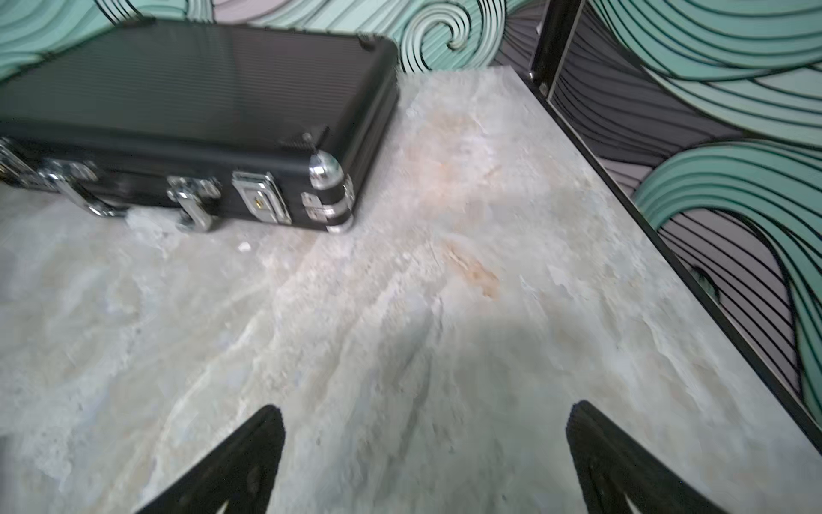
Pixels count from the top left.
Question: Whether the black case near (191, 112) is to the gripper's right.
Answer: no

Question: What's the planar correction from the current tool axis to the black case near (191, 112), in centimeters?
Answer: 16.5cm left, then 8.1cm up

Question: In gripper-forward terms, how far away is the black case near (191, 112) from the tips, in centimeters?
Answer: 16.7cm

